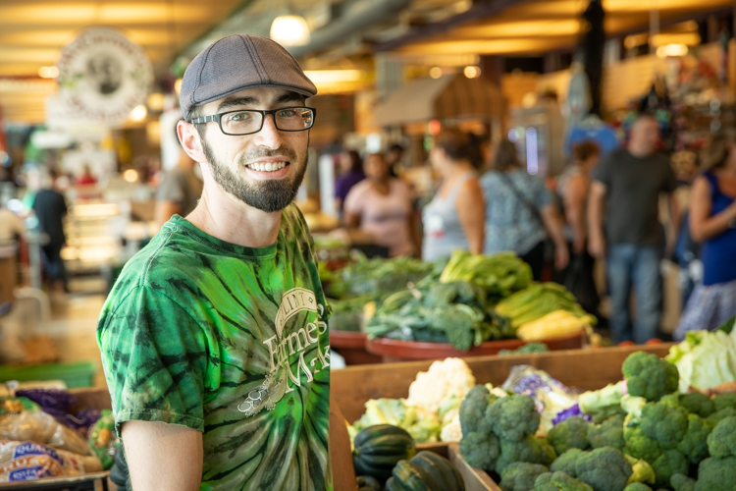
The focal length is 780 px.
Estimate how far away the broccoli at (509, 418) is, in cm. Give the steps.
Endpoints: (485, 417), (539, 417)
Actual size ≈ 14.3 cm
Size in the image = 539 − 485 = 54 px
Depth = focal length × actual size / size in the image = 780 × 14.3 / 54 = 206.6 cm
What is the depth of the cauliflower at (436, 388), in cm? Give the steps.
Endpoints: (407, 402), (470, 369)
Actual size ≈ 26.7 cm
Size in the image = √((470 − 407)² + (402 − 369)²) = 71 px
Depth = focal length × actual size / size in the image = 780 × 26.7 / 71 = 293.3 cm
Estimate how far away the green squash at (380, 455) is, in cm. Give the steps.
Endpoints: (352, 452), (416, 452)
Actual size ≈ 19.0 cm
Size in the image = 416 − 352 = 64 px
Depth = focal length × actual size / size in the image = 780 × 19.0 / 64 = 231.6 cm
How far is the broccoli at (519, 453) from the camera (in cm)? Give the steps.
Endpoints: (494, 467), (551, 460)
Actual size ≈ 15.2 cm
Size in the image = √((551 − 494)² + (467 − 460)²) = 57 px
Depth = focal length × actual size / size in the image = 780 × 15.2 / 57 = 208.0 cm
